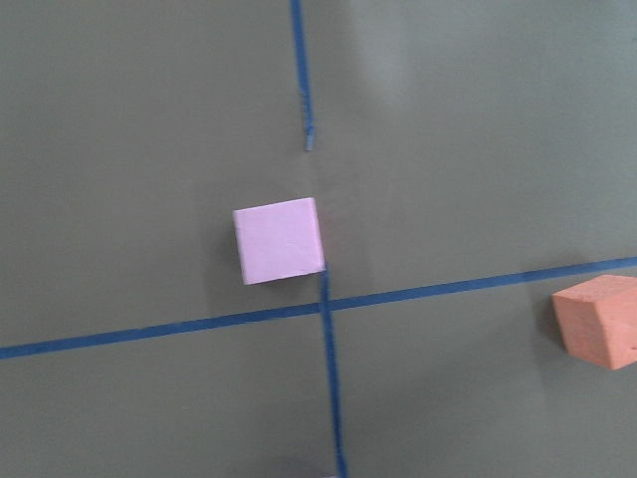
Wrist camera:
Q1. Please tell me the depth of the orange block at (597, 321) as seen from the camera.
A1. 15.4 inches.

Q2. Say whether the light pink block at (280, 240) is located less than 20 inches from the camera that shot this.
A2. Yes.

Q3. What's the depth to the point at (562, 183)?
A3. 17.8 inches.

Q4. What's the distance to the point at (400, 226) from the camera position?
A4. 17.2 inches.

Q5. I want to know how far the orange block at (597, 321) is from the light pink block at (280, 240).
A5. 10.9 inches.

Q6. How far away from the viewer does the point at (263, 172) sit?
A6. 16.6 inches.

